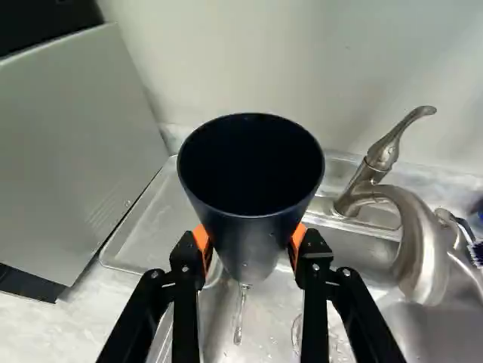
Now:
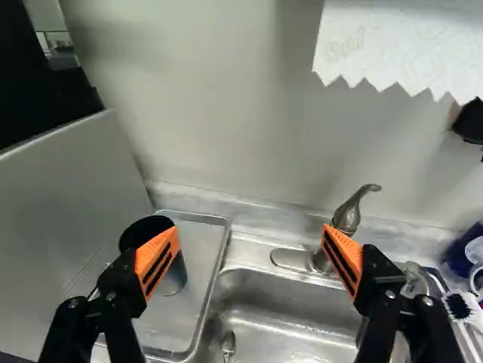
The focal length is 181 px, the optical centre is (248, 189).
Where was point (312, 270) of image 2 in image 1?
[333, 214]
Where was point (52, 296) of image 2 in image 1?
[77, 226]
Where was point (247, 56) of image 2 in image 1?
out of view
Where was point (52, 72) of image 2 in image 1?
out of view
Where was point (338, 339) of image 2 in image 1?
hidden
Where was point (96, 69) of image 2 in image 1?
out of view
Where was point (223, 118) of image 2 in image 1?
[242, 34]
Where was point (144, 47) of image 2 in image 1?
out of view
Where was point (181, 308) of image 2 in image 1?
hidden
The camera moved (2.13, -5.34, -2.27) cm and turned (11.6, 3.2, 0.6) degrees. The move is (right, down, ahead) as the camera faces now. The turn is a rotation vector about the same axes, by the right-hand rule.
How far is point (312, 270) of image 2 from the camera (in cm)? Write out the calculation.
In image 1: (333, 214)
Lens distortion: small
Corrected for the turn = (333, 214) rotated by (-11.6, -3.2, -0.6) degrees = (325, 251)
Disparity in y = 251 − 270 = -19 px
Pixels from centre = 251 − 189 = 62 px
Depth = (focal length × move down − pixels from centre × move ahead) / disparity = (181 × (-5.34) − 62 × (-2.27)) / (-19) = (-966.54 − (-140.74)) / (-19) = -825.8 / (-19) = 43.5 cm
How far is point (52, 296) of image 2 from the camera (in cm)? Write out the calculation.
In image 1: (77, 226)
Lens distortion: too large to triangulate
Estimated depth ≈ 28.0 cm
